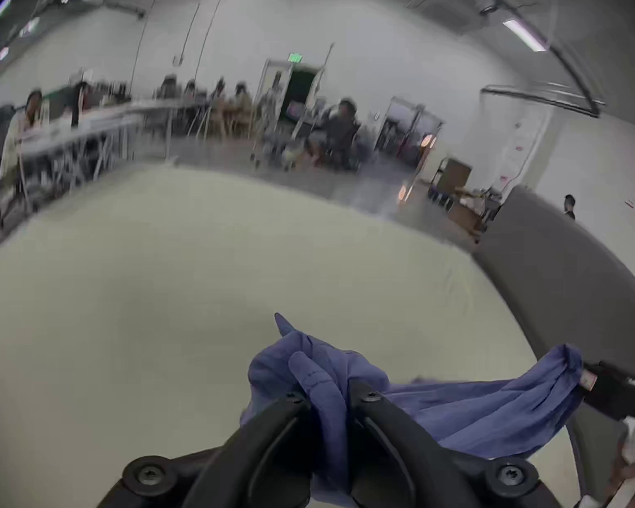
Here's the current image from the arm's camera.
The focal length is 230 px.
the depth at the point at 154,402? [centimetres] Answer in a sentence. The distance between the lens and the point at 154,402 is 25 cm.
the depth at the point at 188,164? [centimetres] Answer in a sentence. The point at 188,164 has a depth from the camera of 256 cm.
Please tell me the depth of the point at 461,247 as seen from the camera. [centimetres] Answer in a sentence. The point at 461,247 appears at a camera distance of 314 cm.
how far away is the point at 188,164 from the point at 365,98
[centimetres] Answer in a sentence. The point at 188,164 lies at a distance from the point at 365,98 of about 516 cm.
